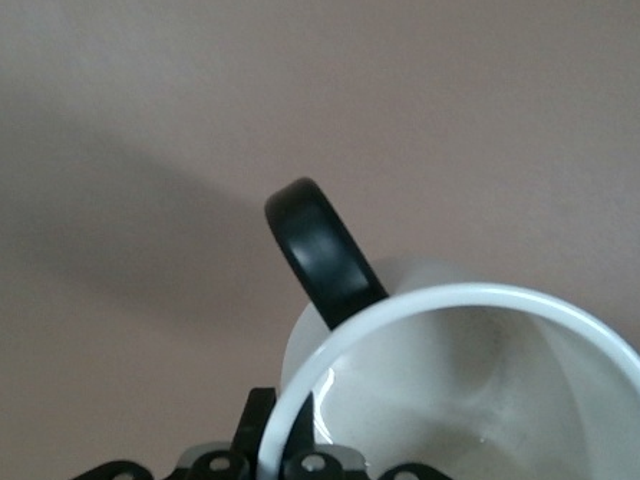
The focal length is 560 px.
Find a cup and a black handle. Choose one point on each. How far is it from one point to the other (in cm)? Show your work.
Cup: pixel (495, 413), depth ≈ 20.0 cm
Black handle: pixel (317, 246), depth ≈ 13.3 cm
Offset in the image plane ≈ 9.0 cm
Depth offset = 20.0 - 13.3 = 6.7 cm
Distance = √(offset in the image plane² + depth offset²) = √(9.0² + 6.7²) = 11.2 cm
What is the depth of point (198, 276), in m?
0.386
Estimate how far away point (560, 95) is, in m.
0.365
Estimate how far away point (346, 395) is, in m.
0.207
